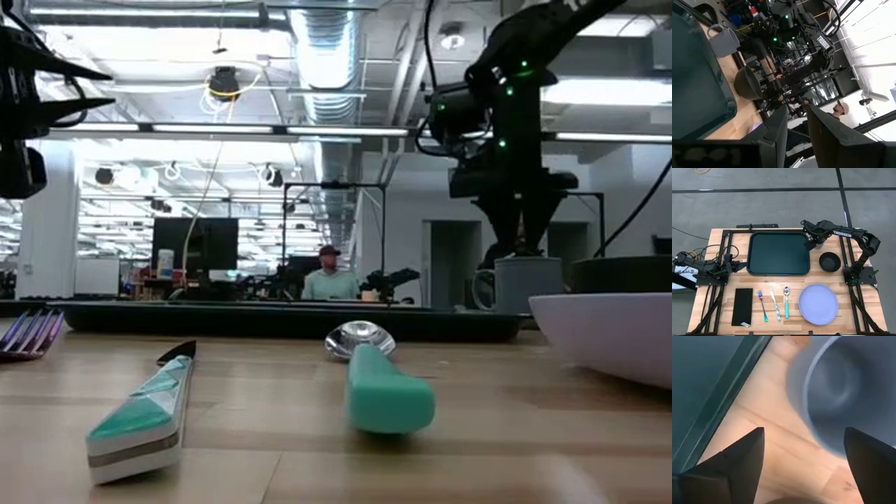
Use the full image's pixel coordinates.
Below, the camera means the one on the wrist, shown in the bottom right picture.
**Question:** In your own frame, how far and which ways do you need to move to touch the grey-blue mug at (864, 381)?
**Answer:** right by 6.6 cm, up by 0.6 cm and forward by 8.9 cm

